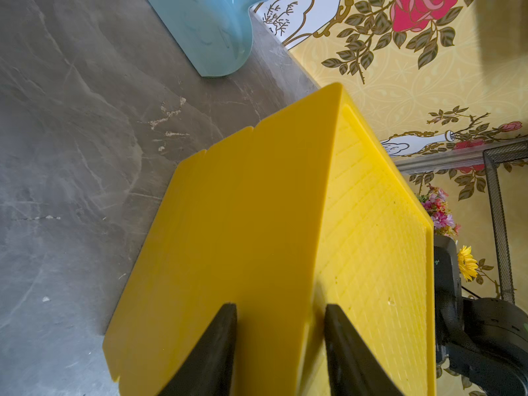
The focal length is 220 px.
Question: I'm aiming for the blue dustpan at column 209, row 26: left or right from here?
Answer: left

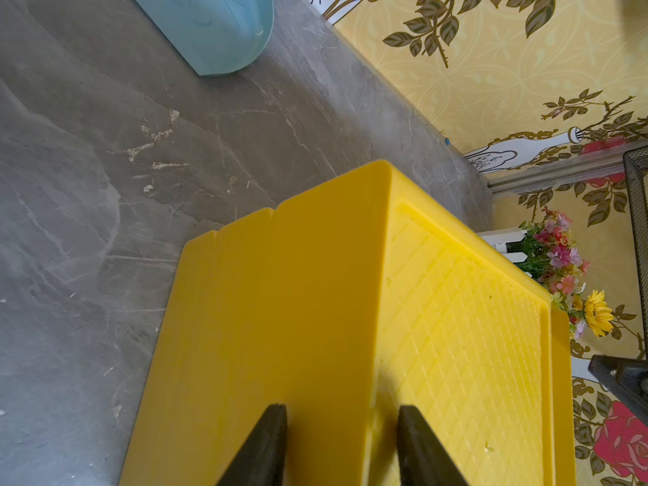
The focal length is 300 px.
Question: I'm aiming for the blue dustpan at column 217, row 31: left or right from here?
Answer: left

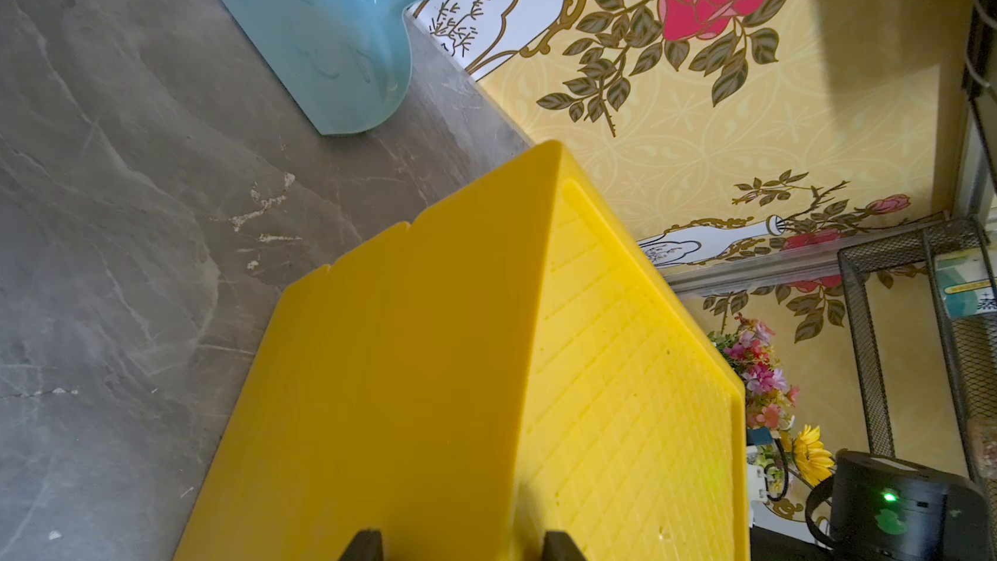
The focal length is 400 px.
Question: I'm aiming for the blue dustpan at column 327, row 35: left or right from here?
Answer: left

